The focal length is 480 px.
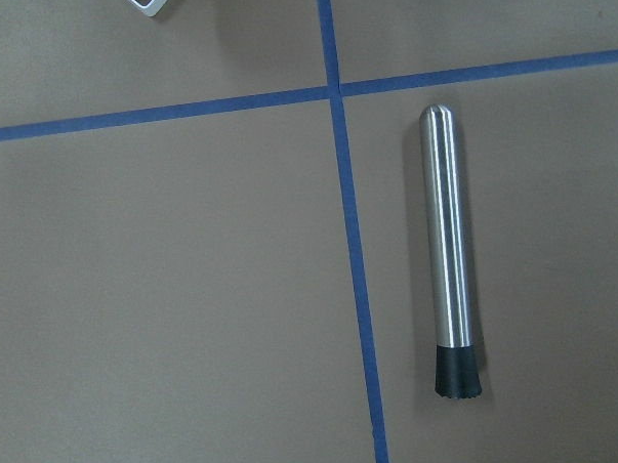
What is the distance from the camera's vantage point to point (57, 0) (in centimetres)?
35.2

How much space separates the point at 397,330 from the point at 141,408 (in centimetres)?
20.3

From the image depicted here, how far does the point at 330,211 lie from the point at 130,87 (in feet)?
0.577

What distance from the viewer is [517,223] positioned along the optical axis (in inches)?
14.21

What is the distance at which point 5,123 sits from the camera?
354 millimetres

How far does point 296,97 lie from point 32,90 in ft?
0.650

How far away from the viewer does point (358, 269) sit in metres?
0.361

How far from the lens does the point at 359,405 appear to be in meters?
0.364

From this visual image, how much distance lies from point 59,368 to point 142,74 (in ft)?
0.758

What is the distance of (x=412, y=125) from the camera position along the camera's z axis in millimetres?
358

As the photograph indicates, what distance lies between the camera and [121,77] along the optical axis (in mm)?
354

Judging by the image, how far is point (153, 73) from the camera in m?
0.354

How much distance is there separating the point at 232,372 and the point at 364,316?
10.9 cm

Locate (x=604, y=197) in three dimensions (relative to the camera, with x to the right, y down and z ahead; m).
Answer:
(0.223, -0.026, 0.361)

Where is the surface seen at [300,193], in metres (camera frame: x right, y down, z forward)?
(-0.006, -0.029, 0.358)

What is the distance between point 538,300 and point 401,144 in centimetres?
15.7

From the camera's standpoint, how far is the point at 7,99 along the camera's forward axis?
0.353 m

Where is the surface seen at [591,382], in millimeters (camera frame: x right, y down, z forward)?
(216, 115, 365)
